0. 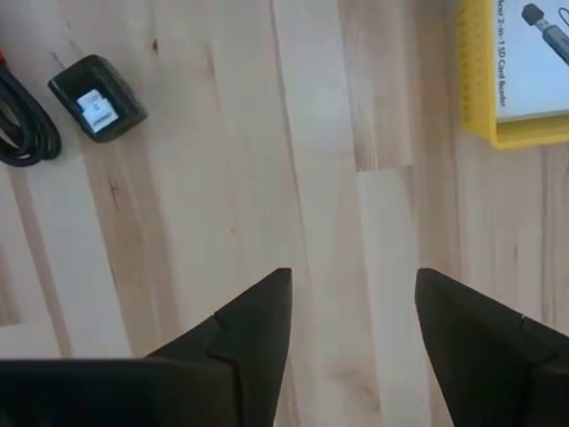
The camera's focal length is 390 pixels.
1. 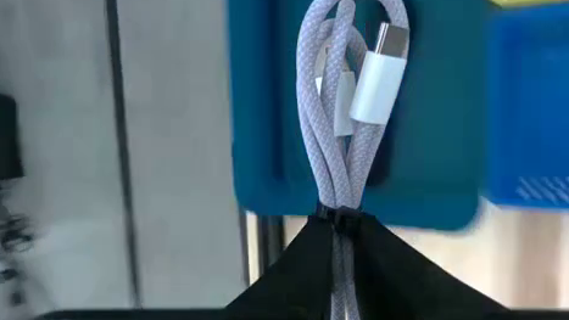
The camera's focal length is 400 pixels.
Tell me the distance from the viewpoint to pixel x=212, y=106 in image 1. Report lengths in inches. 60.0
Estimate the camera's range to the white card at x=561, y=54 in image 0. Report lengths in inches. 9.4
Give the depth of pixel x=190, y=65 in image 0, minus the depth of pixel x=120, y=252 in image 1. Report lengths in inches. -67.2
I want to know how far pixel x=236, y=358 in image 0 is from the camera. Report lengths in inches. 2.4
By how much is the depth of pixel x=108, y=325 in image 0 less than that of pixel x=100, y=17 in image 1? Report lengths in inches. 61.3
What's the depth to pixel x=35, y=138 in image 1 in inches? 88.4
